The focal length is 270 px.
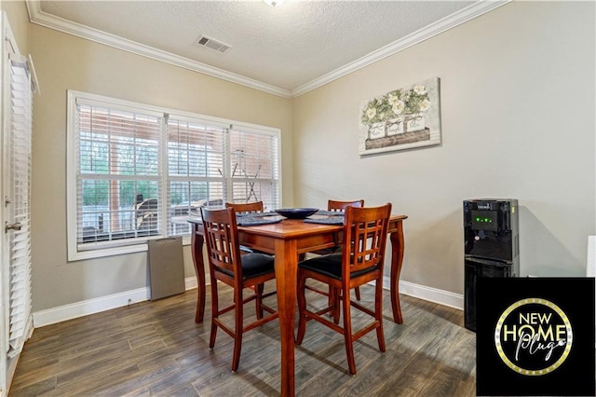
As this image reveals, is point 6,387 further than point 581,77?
No

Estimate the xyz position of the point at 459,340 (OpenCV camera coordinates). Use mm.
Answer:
(1171, 1029, 1939)

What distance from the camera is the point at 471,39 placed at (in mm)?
2355

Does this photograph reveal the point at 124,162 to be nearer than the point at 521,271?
No

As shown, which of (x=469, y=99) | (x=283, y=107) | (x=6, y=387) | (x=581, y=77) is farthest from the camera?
(x=283, y=107)

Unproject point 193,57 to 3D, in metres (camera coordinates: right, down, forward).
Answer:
(-1.19, -1.61, 3.05)

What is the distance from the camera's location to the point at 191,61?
10.2ft

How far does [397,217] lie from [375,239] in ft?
1.54

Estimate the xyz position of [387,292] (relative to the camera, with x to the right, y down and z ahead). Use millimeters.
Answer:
(982, 1023, 2924)

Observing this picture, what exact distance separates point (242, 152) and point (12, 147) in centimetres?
229

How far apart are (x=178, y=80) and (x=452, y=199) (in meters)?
3.19

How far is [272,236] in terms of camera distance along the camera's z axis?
1.47m

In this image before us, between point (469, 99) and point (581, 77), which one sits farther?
point (469, 99)

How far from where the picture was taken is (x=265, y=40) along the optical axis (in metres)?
2.76

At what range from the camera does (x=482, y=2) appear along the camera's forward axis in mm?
2225

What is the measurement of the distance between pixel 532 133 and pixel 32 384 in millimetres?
3750

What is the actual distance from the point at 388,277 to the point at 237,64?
307 cm

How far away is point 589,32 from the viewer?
1.83 meters

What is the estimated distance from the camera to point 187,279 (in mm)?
3100

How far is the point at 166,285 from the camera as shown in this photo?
2.84 metres

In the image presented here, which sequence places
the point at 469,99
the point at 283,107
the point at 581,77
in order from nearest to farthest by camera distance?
the point at 581,77
the point at 469,99
the point at 283,107

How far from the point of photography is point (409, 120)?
273 centimetres

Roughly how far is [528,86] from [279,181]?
2.92 m
